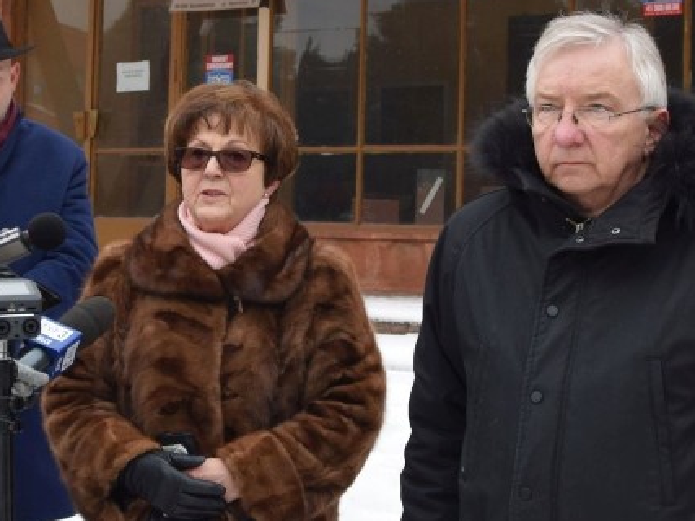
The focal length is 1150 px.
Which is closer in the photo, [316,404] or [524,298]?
[524,298]

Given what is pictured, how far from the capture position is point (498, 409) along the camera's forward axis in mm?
2100

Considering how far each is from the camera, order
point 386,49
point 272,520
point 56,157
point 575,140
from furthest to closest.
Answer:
point 386,49
point 56,157
point 272,520
point 575,140

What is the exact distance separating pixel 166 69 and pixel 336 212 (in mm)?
2124

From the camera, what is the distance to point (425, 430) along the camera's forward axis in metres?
2.31

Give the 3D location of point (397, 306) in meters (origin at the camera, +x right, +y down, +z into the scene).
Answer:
(0.38, 0.35, 8.63)

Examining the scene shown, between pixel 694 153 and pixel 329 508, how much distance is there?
46.2 inches

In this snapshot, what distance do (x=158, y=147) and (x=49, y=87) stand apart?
1474 millimetres

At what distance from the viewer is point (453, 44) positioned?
941 cm

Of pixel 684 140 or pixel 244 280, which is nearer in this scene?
pixel 684 140

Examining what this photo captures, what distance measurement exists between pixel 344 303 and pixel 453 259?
41 cm

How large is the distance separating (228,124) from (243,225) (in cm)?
23

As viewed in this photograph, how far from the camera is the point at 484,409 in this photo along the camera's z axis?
2.13m

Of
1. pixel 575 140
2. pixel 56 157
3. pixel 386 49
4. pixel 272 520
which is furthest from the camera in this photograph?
pixel 386 49

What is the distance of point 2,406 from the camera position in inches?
66.0

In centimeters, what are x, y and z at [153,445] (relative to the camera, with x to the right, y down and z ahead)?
(-41, 39, 243)

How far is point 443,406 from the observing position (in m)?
2.30

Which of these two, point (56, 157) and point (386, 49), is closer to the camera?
point (56, 157)

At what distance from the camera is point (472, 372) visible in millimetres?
2170

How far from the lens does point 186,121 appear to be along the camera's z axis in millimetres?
2615

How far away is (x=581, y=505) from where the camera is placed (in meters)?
1.99

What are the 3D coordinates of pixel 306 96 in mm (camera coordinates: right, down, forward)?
(-352, -1411, 9912)

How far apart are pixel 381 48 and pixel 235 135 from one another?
7.22 metres
